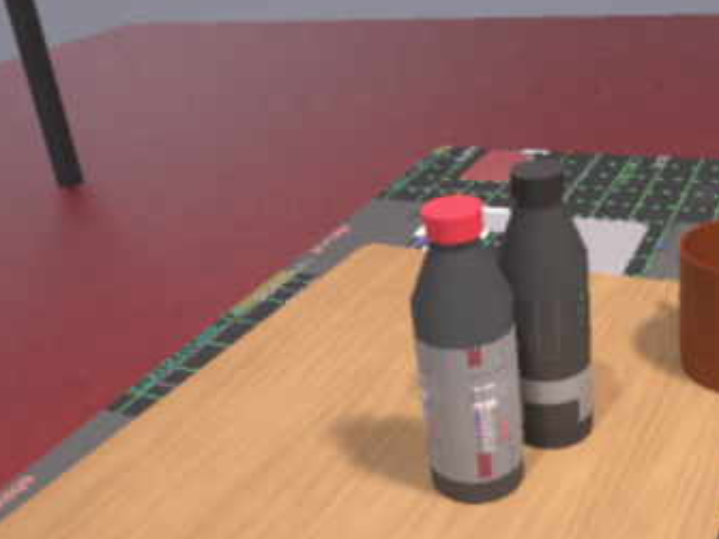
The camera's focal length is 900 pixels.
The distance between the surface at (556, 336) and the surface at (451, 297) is 82 mm.
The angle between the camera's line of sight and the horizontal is 25°.
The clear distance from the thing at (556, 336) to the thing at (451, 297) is 10 mm.
